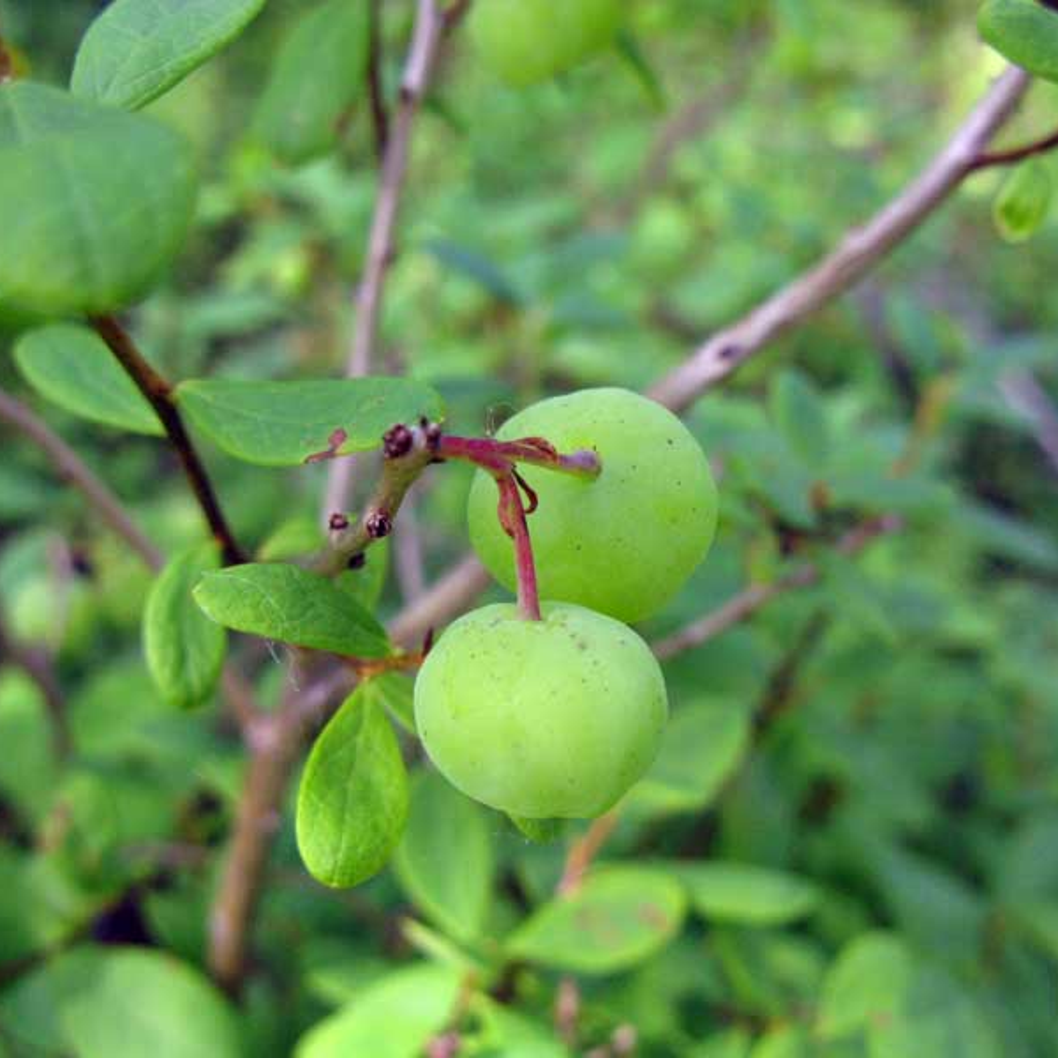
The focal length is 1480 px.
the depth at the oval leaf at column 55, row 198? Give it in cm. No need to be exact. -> 5 centimetres
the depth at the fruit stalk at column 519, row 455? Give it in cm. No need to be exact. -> 6 centimetres
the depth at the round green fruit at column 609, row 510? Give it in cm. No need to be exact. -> 7 centimetres
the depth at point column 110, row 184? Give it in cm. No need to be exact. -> 5 centimetres
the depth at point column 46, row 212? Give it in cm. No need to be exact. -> 5 centimetres
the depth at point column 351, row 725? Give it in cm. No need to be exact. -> 7 centimetres
